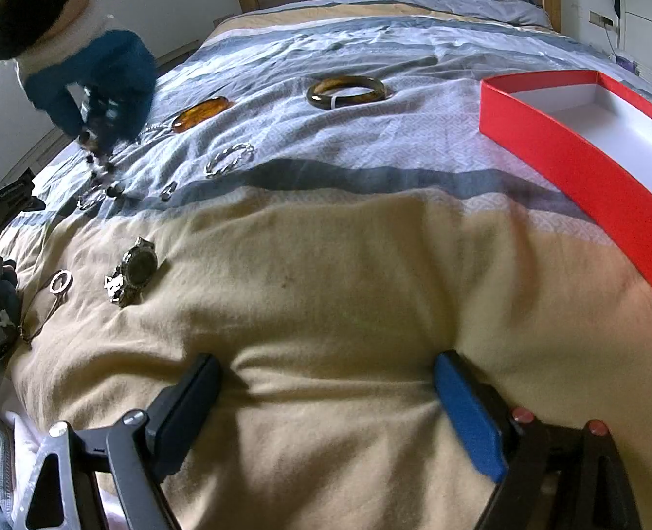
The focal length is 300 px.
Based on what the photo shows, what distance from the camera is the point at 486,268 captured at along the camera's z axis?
10.2 centimetres

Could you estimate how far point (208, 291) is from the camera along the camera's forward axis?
0.117 meters

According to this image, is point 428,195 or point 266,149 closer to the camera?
point 428,195

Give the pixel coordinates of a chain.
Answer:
(61,281)

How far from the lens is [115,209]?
209mm

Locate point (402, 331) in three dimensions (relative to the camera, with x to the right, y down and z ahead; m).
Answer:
(0.026, 0.023, 0.098)

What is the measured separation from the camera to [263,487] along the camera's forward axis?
71mm

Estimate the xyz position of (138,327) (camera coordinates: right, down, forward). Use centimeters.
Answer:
(-8.2, 2.7, 11.1)

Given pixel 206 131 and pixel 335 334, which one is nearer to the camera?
pixel 335 334

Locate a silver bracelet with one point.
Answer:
(229, 159)

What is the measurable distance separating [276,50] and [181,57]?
158.7cm

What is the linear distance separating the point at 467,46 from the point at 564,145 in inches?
16.51

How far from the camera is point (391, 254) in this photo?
115mm

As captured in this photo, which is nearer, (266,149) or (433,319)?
(433,319)

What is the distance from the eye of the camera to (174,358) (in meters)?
0.101

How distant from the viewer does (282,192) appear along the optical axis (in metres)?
0.157

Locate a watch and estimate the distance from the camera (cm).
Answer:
(136,268), 13.5 cm

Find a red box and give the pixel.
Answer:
(589, 178)

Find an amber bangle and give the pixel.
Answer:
(199, 113)

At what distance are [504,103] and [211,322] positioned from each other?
0.188 meters

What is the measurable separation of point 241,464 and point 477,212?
13.4 centimetres

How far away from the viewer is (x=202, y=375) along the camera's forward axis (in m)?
0.088

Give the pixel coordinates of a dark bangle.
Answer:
(345,90)
